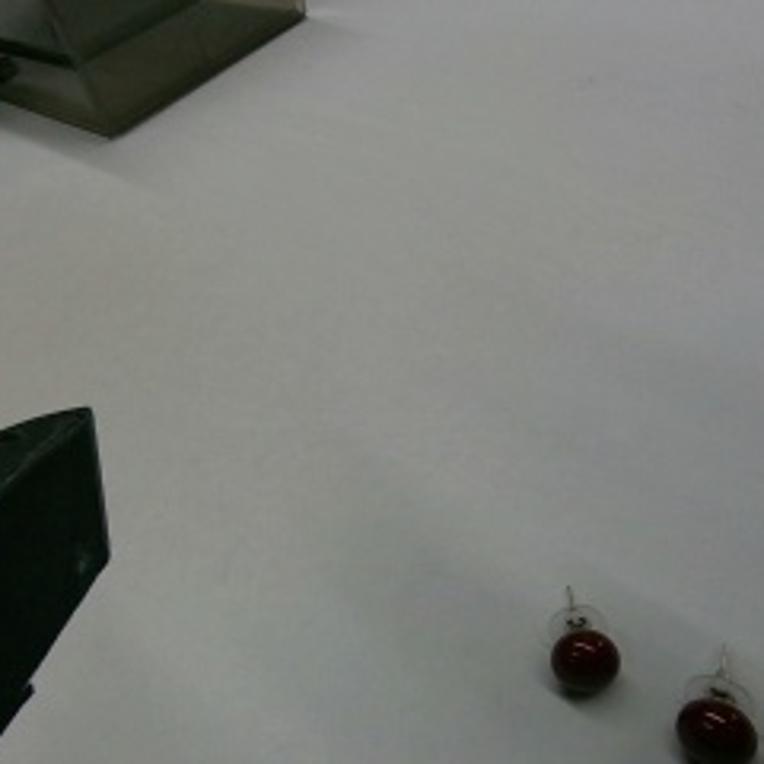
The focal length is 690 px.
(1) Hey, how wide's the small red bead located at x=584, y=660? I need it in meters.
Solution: The small red bead located at x=584, y=660: about 0.011 m.
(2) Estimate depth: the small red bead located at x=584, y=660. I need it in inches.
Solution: About 4.7 in from the camera.
